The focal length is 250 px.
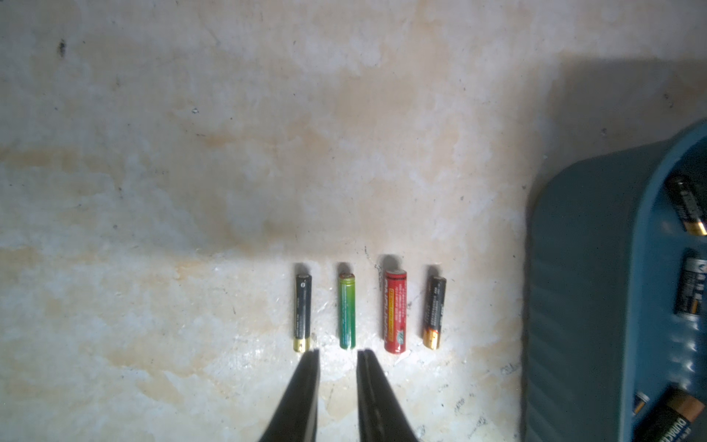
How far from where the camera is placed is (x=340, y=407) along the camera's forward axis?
0.163 meters

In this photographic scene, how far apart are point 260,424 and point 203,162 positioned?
0.158 metres

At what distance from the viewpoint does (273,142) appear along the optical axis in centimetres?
14.6

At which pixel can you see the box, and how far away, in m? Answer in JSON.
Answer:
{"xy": [581, 286], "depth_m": 0.126}

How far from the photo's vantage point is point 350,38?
147mm

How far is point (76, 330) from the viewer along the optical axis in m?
0.143

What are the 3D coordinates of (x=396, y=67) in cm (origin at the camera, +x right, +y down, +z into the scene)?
(3.1, -8.8, 15.1)

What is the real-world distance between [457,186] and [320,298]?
11.1cm

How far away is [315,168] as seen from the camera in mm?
150

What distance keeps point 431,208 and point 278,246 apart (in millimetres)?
99

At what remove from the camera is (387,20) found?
0.149 m

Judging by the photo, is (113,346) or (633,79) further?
(633,79)

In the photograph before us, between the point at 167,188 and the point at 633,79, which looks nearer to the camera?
the point at 167,188

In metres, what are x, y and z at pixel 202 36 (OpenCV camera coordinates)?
(-0.080, -0.097, 0.139)

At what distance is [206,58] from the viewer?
0.140m

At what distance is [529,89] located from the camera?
0.526 feet

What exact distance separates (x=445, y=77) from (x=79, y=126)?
21.2 centimetres

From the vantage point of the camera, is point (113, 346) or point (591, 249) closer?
point (591, 249)
